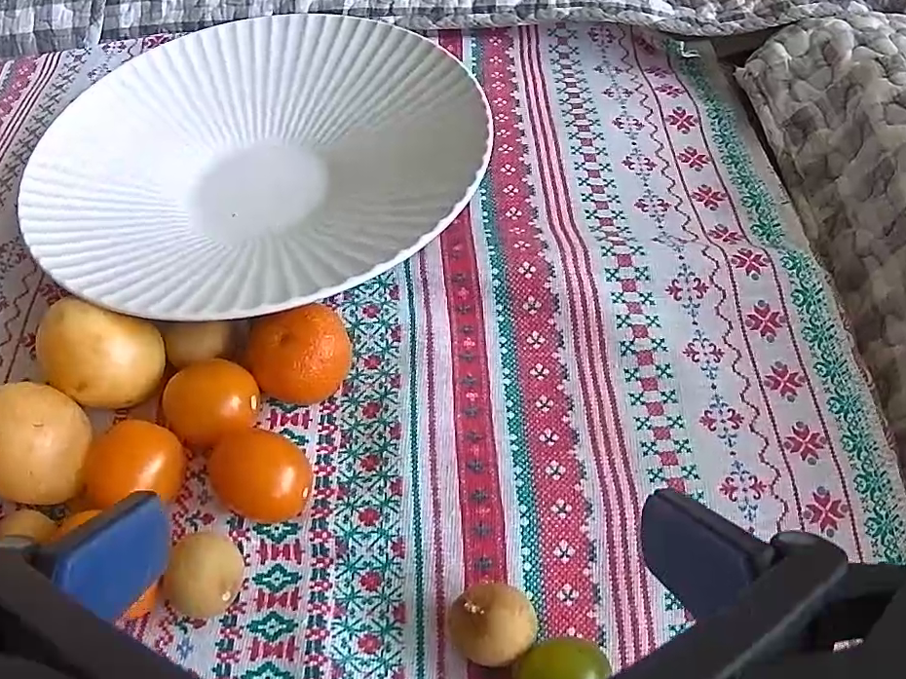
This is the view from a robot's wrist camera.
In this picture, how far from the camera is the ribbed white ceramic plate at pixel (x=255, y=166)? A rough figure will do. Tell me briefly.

Depth: 34 centimetres.

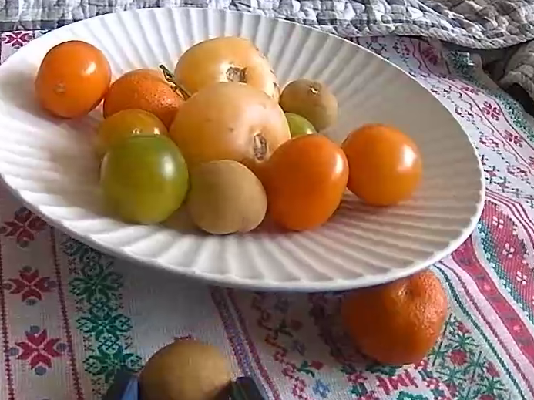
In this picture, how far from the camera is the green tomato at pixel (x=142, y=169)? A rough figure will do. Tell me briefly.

Depth: 18 centimetres.

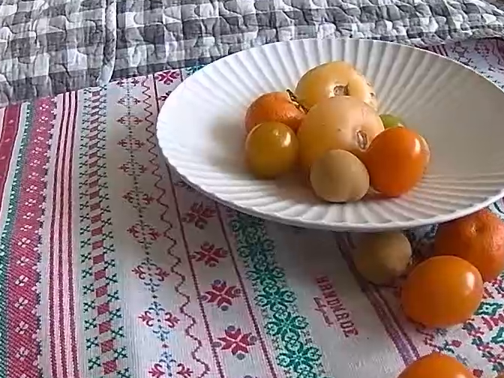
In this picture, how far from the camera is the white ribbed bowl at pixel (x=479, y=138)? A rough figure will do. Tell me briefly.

Depth: 32 centimetres.

